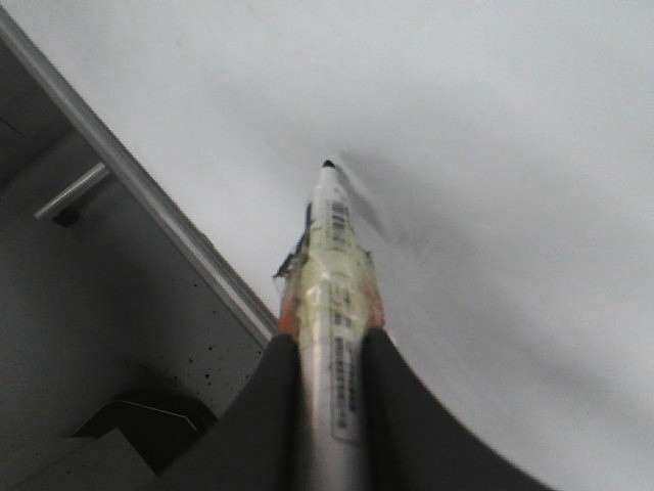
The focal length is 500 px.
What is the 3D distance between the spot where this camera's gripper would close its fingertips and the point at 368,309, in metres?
0.017

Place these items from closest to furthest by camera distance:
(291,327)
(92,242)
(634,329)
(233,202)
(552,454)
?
(291,327) < (634,329) < (552,454) < (233,202) < (92,242)

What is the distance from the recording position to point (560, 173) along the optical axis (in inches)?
5.39

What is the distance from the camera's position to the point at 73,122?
0.290 metres

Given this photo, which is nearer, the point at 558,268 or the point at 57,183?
the point at 558,268

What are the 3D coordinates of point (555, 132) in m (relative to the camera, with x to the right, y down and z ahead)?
(0.060, -0.027, 0.134)

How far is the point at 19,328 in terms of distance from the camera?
43.70 inches

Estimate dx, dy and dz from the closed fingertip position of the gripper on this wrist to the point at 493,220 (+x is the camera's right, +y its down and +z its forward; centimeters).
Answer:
(4.9, -3.6, 3.8)

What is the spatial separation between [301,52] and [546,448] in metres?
0.163

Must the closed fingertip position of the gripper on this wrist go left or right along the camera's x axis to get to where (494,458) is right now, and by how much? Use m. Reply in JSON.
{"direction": "right", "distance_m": 0.021}

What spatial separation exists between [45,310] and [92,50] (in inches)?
40.57

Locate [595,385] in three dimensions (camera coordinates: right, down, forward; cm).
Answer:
(8.0, 4.6, 15.4)

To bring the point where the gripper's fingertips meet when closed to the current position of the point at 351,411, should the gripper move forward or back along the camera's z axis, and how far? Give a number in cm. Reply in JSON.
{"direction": "back", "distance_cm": 2.5}

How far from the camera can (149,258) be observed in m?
1.138

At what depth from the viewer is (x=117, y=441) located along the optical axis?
83.8cm

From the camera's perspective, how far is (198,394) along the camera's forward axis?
1.045 metres

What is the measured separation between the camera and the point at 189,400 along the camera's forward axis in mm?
1034

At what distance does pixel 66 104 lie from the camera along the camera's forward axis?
0.288 metres

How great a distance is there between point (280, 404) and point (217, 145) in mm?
164

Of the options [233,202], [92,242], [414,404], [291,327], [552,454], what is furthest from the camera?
[92,242]

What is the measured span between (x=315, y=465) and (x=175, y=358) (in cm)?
106.3

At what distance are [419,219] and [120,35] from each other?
17.3 centimetres

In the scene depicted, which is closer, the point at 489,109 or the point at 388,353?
the point at 388,353

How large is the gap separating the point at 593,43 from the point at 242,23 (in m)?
0.125

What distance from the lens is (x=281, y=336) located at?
0.114m

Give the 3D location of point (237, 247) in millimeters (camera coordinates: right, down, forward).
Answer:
(-46, 6, 245)

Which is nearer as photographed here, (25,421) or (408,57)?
(408,57)
